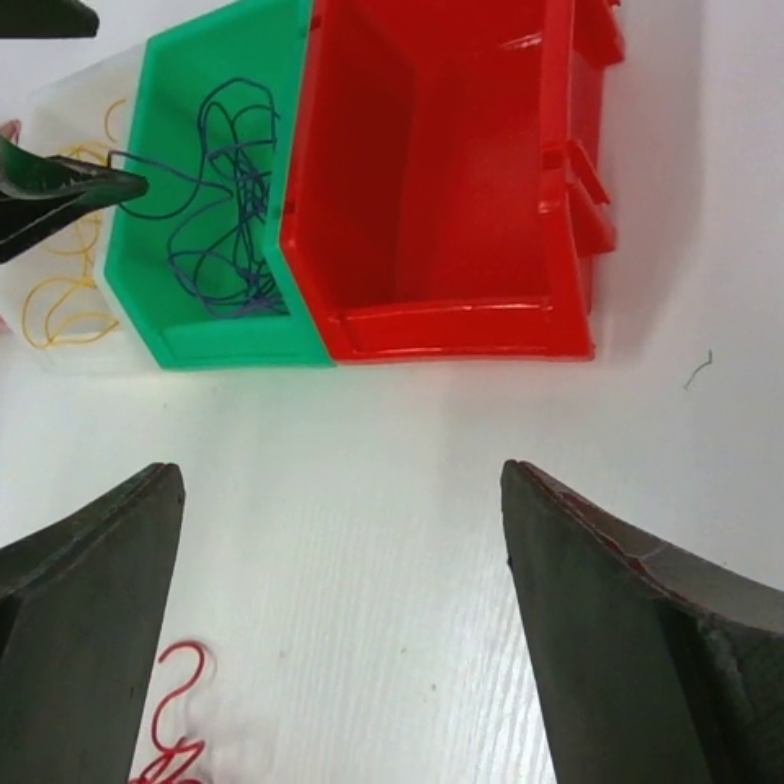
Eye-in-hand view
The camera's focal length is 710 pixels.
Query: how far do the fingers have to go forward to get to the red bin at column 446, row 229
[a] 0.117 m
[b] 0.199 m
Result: b
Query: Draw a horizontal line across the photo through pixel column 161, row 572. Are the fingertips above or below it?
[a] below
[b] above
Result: b
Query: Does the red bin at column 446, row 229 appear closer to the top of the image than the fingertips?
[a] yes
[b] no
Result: a
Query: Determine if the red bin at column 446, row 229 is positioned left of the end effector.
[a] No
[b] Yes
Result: a
